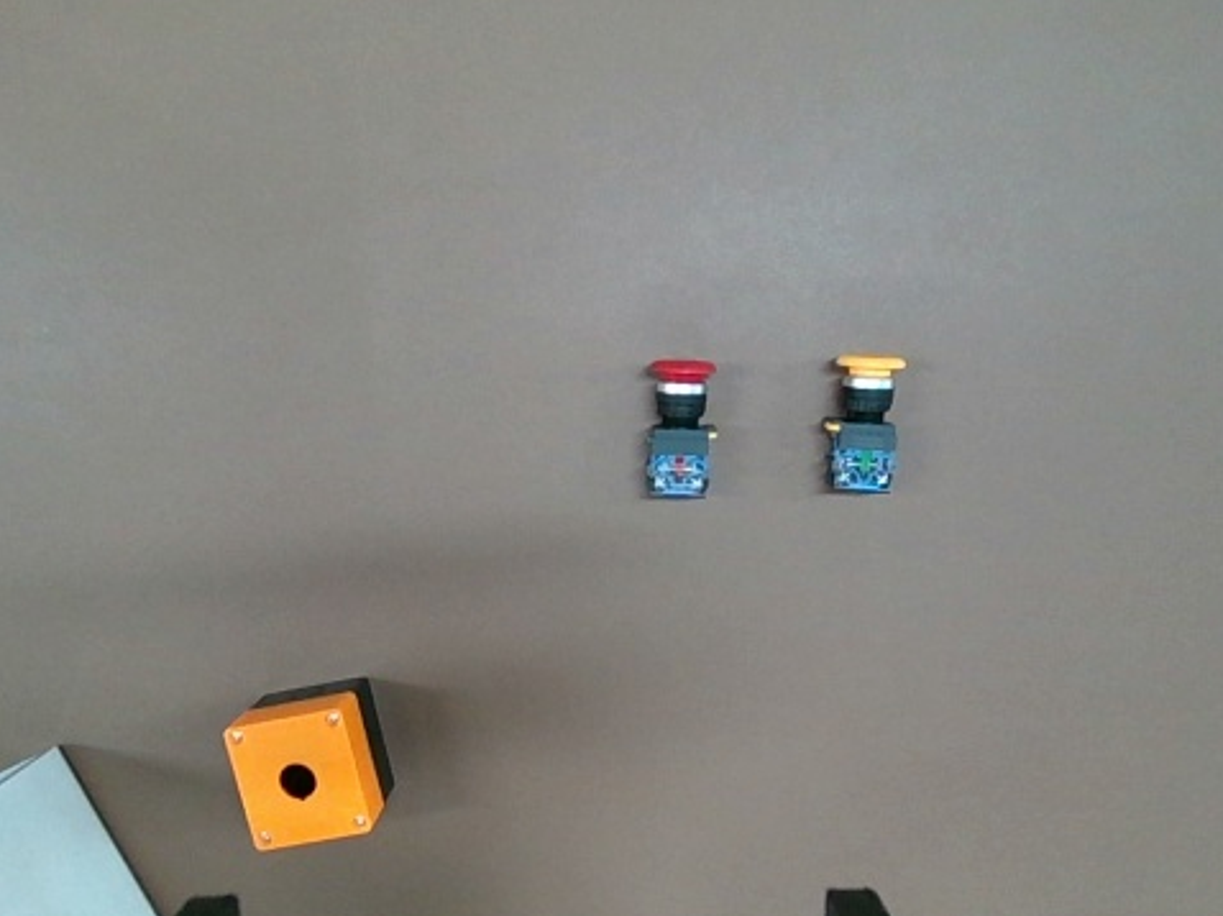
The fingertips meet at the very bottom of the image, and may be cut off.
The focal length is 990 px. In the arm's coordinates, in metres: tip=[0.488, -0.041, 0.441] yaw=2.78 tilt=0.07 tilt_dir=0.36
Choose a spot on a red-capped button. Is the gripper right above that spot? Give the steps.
Red-capped button: at (681, 418)
Spot straight below the gripper: (614, 526)
Offset right in the picture ≈ 0.040 m
Offset up in the picture ≈ 0.066 m
Picture right, in the arm's axes = (cos(yaw), sin(yaw)) = (cos(2.78), sin(2.78)) = (-0.935, 0.354)
Picture up, in the arm's axes = (-sin(yaw), cos(yaw)) = (-0.354, -0.935)
Move = offset right · picture right + offset up · picture up = 0.040 · (-0.935, 0.354) + 0.066 · (-0.354, -0.935) = (-0.061, -0.048) m
New position = tip + move = (0.488, -0.041) + (-0.061, -0.048) = (0.427, -0.089) m
Distance to move = √((-0.061)² + (-0.048)²) = 0.078 m
Lined up (within 0.02 m)? 0.078 ≥ 0.02, so no
